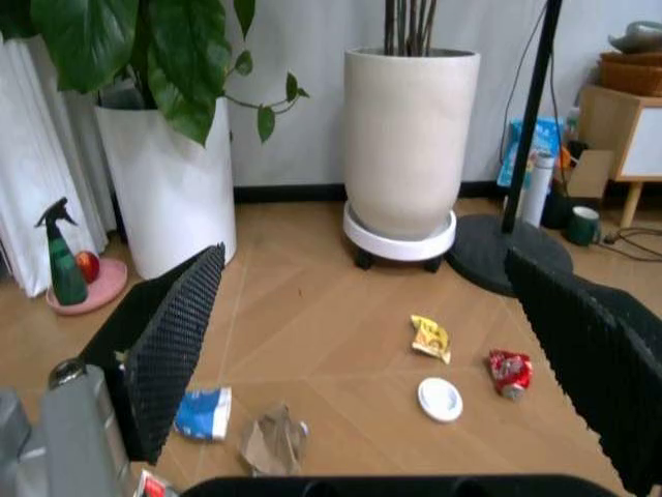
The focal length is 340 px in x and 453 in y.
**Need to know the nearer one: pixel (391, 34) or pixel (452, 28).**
pixel (391, 34)

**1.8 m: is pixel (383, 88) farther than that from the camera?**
No

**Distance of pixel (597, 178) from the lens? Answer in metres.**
1.25

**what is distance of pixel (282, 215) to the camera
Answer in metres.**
1.42

